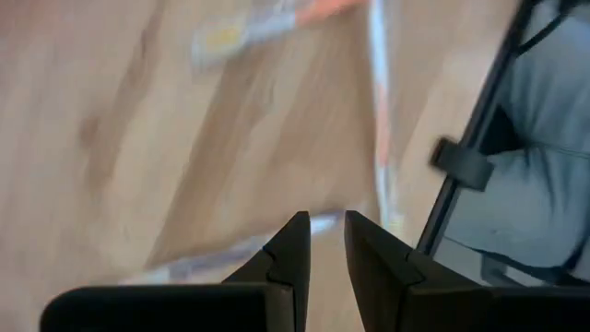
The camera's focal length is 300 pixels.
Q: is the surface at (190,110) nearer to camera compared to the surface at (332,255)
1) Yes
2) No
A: 1) Yes
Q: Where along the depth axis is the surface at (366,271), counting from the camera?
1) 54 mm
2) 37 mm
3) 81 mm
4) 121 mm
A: 3) 81 mm
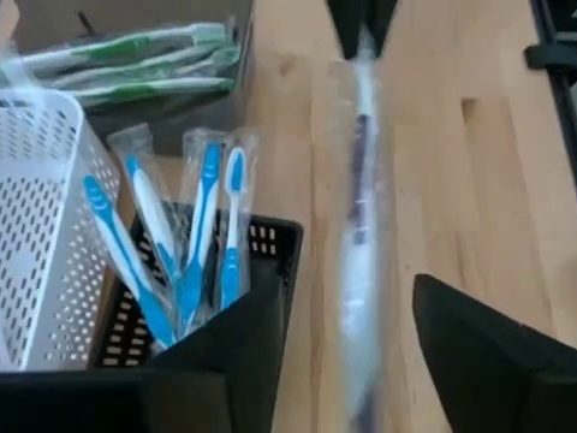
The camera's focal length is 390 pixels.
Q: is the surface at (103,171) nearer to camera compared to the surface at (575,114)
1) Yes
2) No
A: 1) Yes
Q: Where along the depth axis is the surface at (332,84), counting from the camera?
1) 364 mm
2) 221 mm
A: 1) 364 mm
